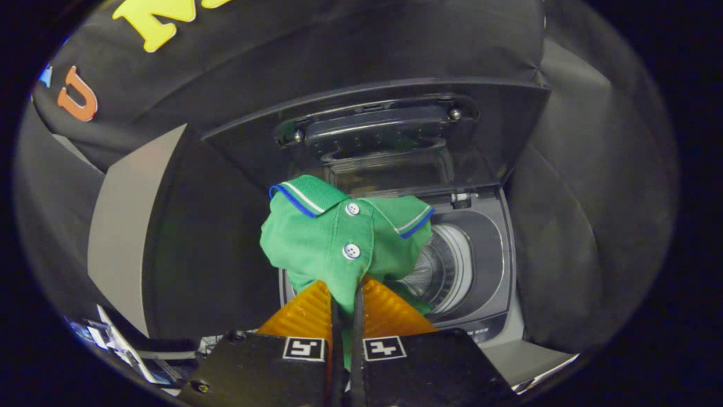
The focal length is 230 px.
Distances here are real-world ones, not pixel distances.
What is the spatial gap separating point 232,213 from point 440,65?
63.2 cm

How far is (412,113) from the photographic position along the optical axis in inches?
6.96

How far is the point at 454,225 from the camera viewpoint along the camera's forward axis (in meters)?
0.363

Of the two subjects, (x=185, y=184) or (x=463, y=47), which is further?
(x=463, y=47)

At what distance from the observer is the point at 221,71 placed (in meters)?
0.385

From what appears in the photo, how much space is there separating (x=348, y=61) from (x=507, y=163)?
459 millimetres

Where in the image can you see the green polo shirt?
(336, 241)

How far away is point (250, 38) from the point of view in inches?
12.40

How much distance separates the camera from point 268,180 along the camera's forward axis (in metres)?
0.295

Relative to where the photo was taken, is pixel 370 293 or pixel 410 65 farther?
pixel 410 65

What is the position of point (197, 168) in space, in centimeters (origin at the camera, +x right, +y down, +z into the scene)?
(-21.8, -5.0, 23.8)

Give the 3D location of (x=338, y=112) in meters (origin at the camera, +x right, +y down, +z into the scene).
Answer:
(-0.019, -0.090, 0.179)

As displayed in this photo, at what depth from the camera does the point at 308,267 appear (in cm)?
12.8

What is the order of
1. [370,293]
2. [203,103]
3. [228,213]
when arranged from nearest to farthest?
[370,293]
[228,213]
[203,103]

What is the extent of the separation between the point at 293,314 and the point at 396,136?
7.27 inches

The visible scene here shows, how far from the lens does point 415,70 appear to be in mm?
500

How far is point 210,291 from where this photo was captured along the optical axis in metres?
0.227

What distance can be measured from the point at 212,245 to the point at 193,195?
8.2 cm
